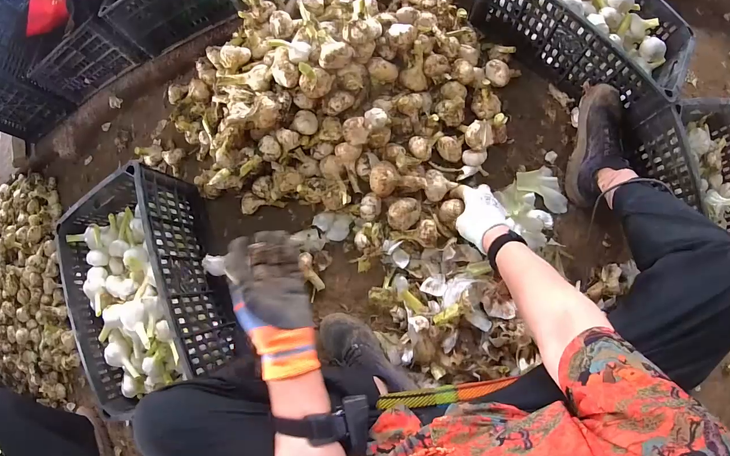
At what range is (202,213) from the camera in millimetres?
706

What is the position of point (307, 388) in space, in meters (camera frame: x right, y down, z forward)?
(-0.064, 0.175, 0.355)

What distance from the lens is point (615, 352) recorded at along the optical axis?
0.768 ft

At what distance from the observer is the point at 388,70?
1.931 ft

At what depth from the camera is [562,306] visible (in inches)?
12.94

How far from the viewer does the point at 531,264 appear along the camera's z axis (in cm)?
39.8

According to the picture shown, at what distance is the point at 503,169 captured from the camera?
2.163 feet

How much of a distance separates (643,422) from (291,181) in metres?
0.619

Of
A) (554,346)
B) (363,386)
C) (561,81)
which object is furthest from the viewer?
(561,81)

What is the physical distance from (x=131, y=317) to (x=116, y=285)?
97mm

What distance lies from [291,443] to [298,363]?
9.1 centimetres

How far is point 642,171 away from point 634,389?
2.077ft

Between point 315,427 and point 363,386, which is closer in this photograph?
point 315,427

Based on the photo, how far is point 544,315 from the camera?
0.348 metres

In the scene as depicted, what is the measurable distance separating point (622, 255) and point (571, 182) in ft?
0.662

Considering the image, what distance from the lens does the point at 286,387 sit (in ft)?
1.141

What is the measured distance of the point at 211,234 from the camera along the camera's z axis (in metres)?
0.708

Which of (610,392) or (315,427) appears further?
(315,427)

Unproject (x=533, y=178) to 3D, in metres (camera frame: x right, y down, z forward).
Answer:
(0.337, -0.102, 0.645)

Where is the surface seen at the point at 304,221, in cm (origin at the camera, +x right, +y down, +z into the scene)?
(-11.9, -1.3, 68.9)

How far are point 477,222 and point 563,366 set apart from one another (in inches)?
11.51

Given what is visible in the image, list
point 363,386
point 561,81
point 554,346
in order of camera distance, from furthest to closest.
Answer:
point 561,81 > point 363,386 > point 554,346
